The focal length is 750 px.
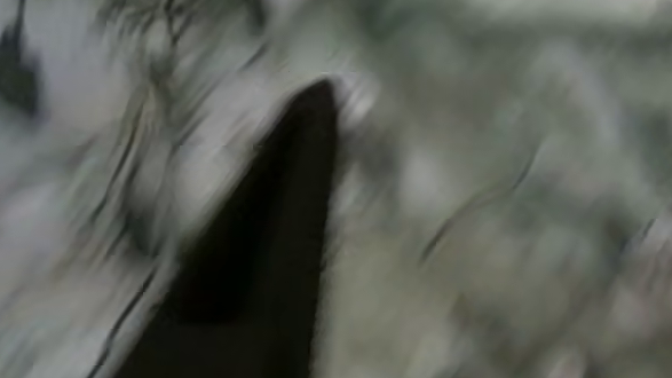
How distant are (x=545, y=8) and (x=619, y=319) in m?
0.109

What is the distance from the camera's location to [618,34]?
0.243 m

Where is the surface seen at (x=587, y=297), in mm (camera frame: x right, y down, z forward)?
(85, 37, 243)

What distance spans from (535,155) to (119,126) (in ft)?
0.444

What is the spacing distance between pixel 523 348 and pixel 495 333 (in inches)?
0.43

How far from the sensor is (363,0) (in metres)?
0.243

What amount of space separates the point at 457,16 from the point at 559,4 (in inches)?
1.44

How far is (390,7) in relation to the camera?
24.2 cm

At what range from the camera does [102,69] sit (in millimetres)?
248

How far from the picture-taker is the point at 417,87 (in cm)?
24.4

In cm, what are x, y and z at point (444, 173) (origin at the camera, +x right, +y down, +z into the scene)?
(3.7, -0.5, 24.5)

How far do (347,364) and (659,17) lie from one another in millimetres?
161

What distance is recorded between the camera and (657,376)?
0.236m

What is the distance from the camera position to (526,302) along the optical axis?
9.59 inches

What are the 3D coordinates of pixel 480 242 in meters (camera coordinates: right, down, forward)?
(0.048, 0.018, 0.244)

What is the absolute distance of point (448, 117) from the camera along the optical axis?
0.802 ft

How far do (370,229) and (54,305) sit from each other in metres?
0.099

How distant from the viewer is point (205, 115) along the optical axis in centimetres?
25.2
